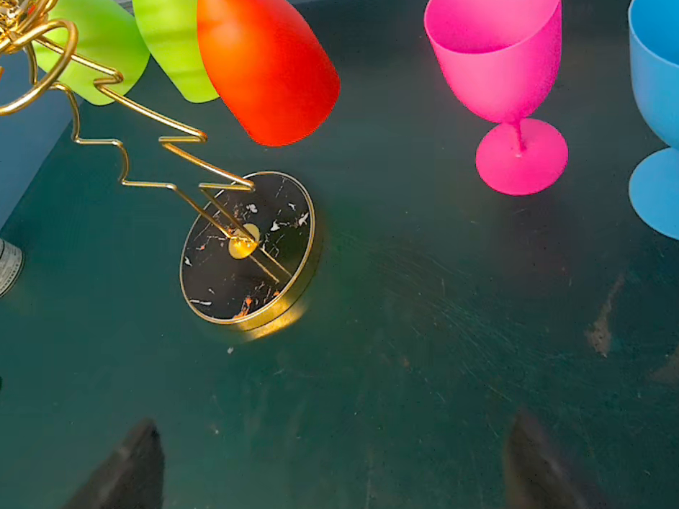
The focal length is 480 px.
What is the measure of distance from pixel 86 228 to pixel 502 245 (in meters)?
0.53

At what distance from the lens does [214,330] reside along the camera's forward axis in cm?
48.3

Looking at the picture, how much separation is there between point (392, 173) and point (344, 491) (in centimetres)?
25.2

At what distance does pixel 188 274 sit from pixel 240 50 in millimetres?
273

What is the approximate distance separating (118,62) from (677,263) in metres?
0.44

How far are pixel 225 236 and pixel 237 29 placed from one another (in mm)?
257

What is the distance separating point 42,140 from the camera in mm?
803

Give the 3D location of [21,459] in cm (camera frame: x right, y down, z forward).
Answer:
(-32.2, 18.8, 51.9)

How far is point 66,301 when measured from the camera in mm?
593

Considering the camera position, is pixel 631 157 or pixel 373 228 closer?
pixel 631 157

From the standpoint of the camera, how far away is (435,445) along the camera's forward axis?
1.203 ft

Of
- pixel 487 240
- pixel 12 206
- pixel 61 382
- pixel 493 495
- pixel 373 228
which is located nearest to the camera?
pixel 493 495

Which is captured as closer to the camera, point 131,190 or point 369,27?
point 369,27

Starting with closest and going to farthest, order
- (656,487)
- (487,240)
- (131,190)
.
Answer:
(656,487) < (487,240) < (131,190)

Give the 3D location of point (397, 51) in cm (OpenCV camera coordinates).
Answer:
(6.7, -22.1, 53.4)

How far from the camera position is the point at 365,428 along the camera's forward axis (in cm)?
39.0

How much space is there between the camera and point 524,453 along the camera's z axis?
0.34 metres

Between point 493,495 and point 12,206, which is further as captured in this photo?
point 12,206

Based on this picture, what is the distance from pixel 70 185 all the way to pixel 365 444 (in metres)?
0.57

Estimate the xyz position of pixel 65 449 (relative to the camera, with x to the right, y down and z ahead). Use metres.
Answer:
(-0.266, 0.172, 0.499)

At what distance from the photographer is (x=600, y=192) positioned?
0.38 m

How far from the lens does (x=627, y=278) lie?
35.5 cm

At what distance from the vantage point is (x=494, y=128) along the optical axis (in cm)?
44.2
